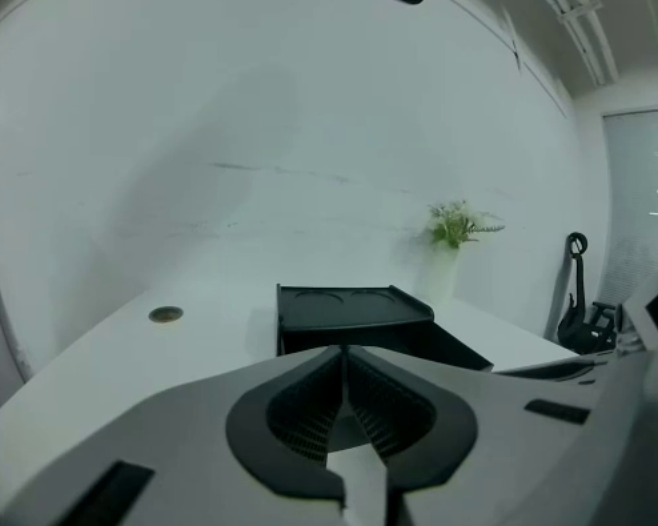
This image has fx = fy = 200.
Who's farther from the camera here, the surface at <304, 289> or the surface at <356, 188>?
A) the surface at <356, 188> B) the surface at <304, 289>
Answer: A
Tell me the distance from the viewpoint to the box @ <352, 306>.
A) 67.5 centimetres B) 14.3 centimetres C) 31.0 centimetres D) 6.6 centimetres
Answer: C
How much further from the camera does the surface at <518, 290> appear to be than the surface at <488, 183>?
A) 2.4 centimetres B) 9.8 centimetres C) 19.7 centimetres D) 4.9 centimetres
Answer: C
Relative to the camera, is the surface at <215, 233> farther off than the surface at <476, 108>?
A) No B) Yes
Answer: A
What's the z-distance of the surface at <300, 83> from the camera?
A) 62.9 centimetres B) 38.0 centimetres
Answer: B
I'm wondering how far the box @ <352, 306> is from the surface at <215, 233>.
A) 141.4 centimetres B) 33.1 centimetres C) 68.5 centimetres D) 292.1 centimetres
Answer: B
